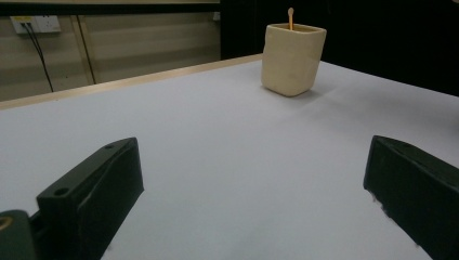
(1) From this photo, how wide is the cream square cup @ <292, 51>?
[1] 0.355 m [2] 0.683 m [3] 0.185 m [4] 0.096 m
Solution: 4
